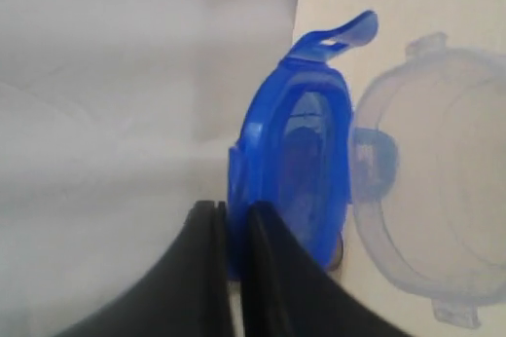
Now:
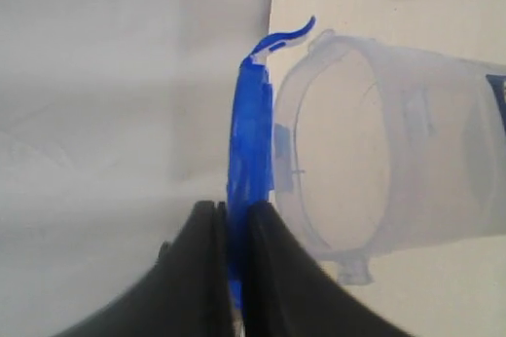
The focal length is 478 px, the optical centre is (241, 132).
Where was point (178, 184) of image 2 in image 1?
[202, 148]
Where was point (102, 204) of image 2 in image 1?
[125, 167]
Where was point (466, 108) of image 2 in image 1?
out of view
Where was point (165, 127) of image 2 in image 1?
[190, 89]
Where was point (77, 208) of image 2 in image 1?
[100, 171]
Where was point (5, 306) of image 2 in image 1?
[31, 266]
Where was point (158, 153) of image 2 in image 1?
[181, 116]
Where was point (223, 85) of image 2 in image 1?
[250, 45]
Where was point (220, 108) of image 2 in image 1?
[246, 70]
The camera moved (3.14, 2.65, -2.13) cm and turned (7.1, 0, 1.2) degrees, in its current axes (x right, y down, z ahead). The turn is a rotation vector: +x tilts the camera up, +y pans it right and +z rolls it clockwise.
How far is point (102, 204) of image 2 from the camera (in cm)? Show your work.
Same point in image 1: (125, 167)
Lens distortion: small
With the camera's turn undone = (125, 167) rotated by (-7.1, 0, -1.2) degrees = (124, 230)
Disparity in y = 230 − 204 = 26 px
Pixels from centre = 230 − 132 = 98 px
Depth = (focal length × move down − pixels from centre × move ahead) ÷ disparity = (478 × 2.65 − 98 × (-2.13)) ÷ 26 = (1266.7 − (-208.74)) ÷ 26 = 1475.44 ÷ 26 = 56.7 cm
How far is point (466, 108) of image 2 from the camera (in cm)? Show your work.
Same point in image 1: out of view, so can't triangulate
Depth ≈ 15.2 cm
